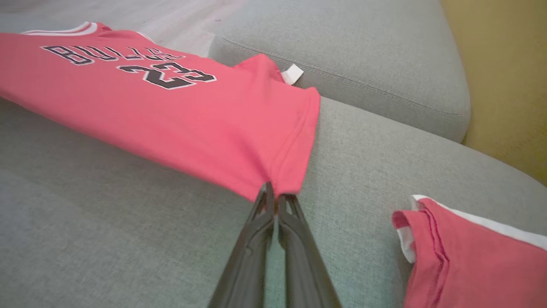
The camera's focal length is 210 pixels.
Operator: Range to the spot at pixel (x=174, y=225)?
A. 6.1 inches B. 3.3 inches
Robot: A. 6.1 inches
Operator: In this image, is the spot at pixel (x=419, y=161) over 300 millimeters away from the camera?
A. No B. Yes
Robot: A. No
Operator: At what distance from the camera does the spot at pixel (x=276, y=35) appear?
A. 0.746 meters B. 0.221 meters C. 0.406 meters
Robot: C. 0.406 meters
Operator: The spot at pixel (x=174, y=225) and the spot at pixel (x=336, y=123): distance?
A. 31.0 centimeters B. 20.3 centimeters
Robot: B. 20.3 centimeters
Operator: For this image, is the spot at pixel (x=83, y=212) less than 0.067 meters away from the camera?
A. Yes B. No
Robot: B. No
